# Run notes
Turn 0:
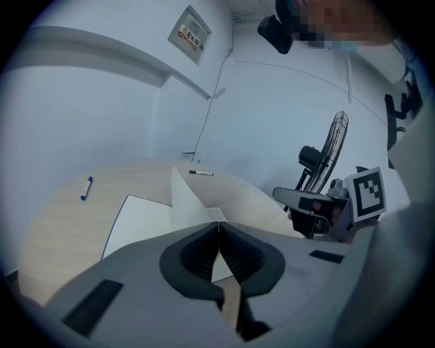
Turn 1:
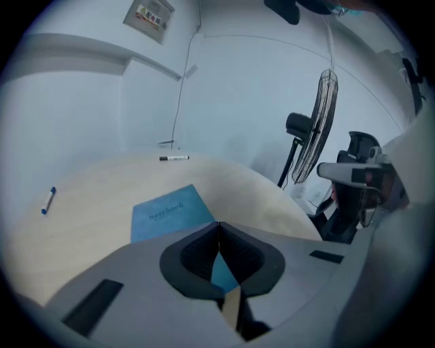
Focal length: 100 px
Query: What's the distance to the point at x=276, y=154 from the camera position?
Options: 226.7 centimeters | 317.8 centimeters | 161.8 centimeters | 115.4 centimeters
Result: 115.4 centimeters
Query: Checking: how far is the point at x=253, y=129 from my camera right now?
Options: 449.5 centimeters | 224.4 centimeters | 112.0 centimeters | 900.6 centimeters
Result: 112.0 centimeters
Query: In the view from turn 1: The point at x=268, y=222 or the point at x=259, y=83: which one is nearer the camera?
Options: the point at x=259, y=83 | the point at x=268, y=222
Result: the point at x=268, y=222
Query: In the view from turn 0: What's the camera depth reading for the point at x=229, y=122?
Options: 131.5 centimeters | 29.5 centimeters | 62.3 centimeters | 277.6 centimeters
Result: 131.5 centimeters
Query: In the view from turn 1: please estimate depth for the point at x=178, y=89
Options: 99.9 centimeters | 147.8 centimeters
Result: 99.9 centimeters
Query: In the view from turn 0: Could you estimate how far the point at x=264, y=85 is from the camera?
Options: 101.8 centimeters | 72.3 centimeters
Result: 101.8 centimeters
